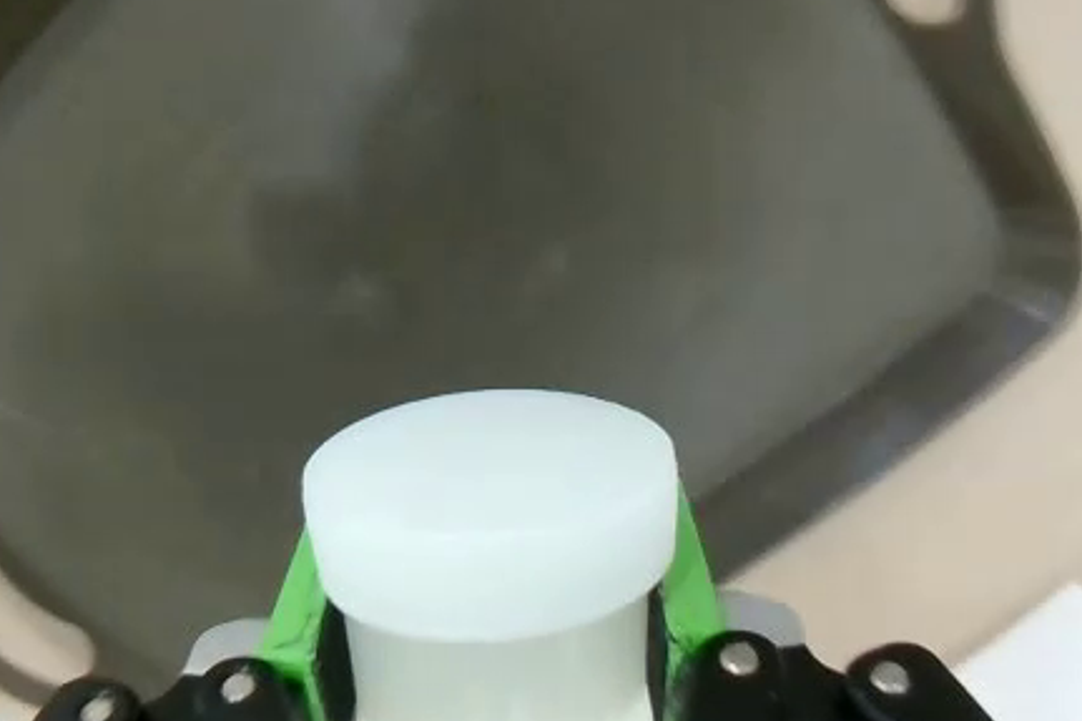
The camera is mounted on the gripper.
Before I pick it up, is the white cap at [470, 516] wider than 2 cm?
Yes.
What's the range from the camera to the white cap at [470, 516], in centimeters?
Somewhere near 11.0 cm.
